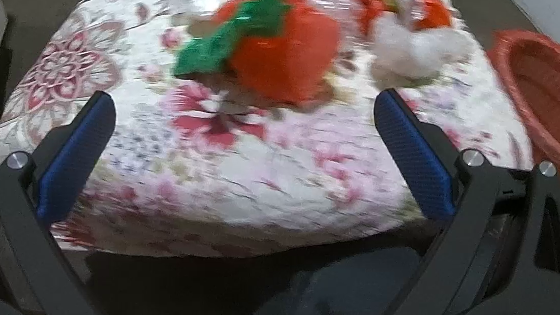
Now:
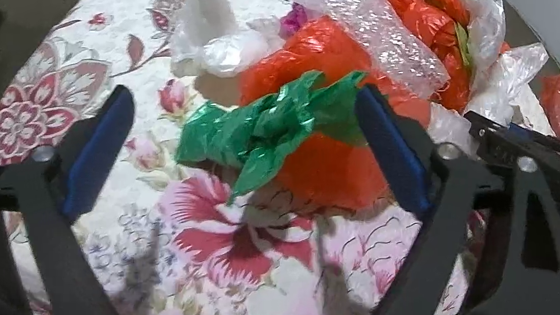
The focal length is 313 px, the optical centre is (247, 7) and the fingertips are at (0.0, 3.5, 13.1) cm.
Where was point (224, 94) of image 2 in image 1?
[206, 32]
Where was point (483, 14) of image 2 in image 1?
out of view
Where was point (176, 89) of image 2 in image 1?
[173, 34]
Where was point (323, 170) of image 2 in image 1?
[269, 69]
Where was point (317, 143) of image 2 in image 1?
[262, 47]
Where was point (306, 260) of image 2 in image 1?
[261, 137]
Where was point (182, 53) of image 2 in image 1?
[176, 9]
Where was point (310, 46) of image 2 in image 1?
out of view
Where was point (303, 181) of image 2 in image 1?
[257, 80]
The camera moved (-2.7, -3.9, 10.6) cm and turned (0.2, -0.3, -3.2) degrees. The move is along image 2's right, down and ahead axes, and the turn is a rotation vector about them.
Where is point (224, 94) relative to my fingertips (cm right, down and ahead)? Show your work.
Match in image 1: (206, 32)
Lens distortion: small
Corrected for the turn = (206, 32) rotated by (-0.2, 0.3, 3.2) degrees = (206, 31)
Parallax in y = 31 - 94 = -63 px
Pixels from centre = 31 - 7 = 24 px
Depth = (focal length × move down - pixels from centre × move ahead) / parallax = (313 × (-3.9) - 24 × 10.6) / (-63) = (-1220.7 - 254.4) / (-63) = -1475.1 / (-63) = 23.4 cm
Right of the camera ≈ -1.7 cm
Down from the camera ≈ 6.7 cm
Offset = (right, down, depth) - fingertips = (-1.7, 6.7, 23.4) - (0.0, 3.5, 13.1) = (-1.7, 3.2, 10.3) cm
Between the fingers? no
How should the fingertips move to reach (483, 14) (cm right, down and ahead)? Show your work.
Match in image 1: out of view, so can't triangulate
Depth by eye ≈ 21.3 cm
Right of the camera ≈ 20.4 cm
Down from the camera ≈ 0.6 cm
Offset = (right, down, depth) - fingertips = (20.4, 0.6, 21.3) - (0.0, 3.5, 13.1) = (20.4, -2.9, 8.2) cm
Between the fingers? no
